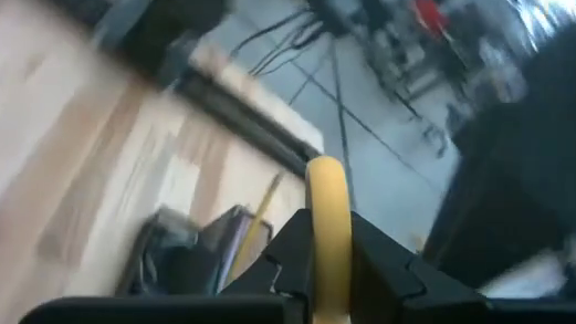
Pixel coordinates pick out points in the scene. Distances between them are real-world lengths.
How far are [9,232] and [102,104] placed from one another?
0.182 metres

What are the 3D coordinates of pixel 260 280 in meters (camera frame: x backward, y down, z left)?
(-0.064, 0.021, 0.005)

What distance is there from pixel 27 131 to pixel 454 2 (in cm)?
467.7

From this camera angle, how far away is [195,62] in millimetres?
575

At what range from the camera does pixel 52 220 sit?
0.331 m

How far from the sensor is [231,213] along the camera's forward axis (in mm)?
368

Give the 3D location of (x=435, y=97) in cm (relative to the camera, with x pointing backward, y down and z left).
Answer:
(-469.9, -84.7, -194.5)

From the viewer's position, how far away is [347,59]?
425.2cm

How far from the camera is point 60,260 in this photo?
320 millimetres

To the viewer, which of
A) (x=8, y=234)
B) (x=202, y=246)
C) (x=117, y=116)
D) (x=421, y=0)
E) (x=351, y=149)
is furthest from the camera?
(x=421, y=0)

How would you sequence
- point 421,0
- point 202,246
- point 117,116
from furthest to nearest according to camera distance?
1. point 421,0
2. point 117,116
3. point 202,246

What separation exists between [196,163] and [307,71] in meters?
2.867

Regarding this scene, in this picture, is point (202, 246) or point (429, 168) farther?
point (429, 168)

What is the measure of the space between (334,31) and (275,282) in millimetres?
988

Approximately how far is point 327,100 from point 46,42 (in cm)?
293.9

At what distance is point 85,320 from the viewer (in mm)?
35

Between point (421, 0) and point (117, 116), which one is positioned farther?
point (421, 0)

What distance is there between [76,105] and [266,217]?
0.292 m

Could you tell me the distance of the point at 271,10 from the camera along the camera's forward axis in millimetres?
3071

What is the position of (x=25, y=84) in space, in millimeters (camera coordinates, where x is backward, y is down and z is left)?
(-375, -81, 274)

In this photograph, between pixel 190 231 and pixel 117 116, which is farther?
pixel 117 116

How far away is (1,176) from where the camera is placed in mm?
318

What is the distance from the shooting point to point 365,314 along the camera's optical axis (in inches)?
3.02
